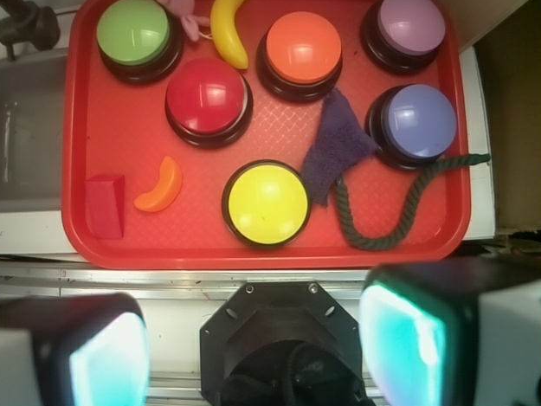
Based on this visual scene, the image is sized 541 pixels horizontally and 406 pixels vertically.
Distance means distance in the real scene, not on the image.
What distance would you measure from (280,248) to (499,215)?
10.46 inches

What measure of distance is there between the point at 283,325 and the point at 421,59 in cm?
29.0

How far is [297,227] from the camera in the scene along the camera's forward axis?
258 millimetres

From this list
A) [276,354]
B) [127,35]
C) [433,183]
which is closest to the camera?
[276,354]

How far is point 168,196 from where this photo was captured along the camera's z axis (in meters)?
0.272

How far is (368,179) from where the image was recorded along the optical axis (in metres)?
0.298

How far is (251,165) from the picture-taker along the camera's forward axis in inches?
10.56

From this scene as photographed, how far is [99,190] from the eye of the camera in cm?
26.3

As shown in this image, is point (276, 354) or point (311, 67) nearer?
point (276, 354)

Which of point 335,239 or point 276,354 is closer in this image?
point 276,354

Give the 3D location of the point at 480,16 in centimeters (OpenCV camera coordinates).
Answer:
(21.3, -18.9, 26.8)

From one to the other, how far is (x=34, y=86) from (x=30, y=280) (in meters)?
0.210

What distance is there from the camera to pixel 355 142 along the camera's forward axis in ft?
0.904

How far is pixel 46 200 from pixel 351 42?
364mm

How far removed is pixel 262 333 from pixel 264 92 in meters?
0.229

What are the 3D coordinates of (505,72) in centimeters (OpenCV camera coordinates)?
(27.0, -15.0, 30.9)

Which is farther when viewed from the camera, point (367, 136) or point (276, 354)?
point (367, 136)

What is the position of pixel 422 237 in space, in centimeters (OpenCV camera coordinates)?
(16.1, 3.7, 30.3)

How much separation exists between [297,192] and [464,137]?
200 millimetres

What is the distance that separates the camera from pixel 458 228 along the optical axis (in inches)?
11.63

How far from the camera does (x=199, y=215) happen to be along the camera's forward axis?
283 mm

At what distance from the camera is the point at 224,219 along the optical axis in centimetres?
27.6

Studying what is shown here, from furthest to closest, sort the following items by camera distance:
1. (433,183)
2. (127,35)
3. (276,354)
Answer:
(433,183) > (127,35) > (276,354)
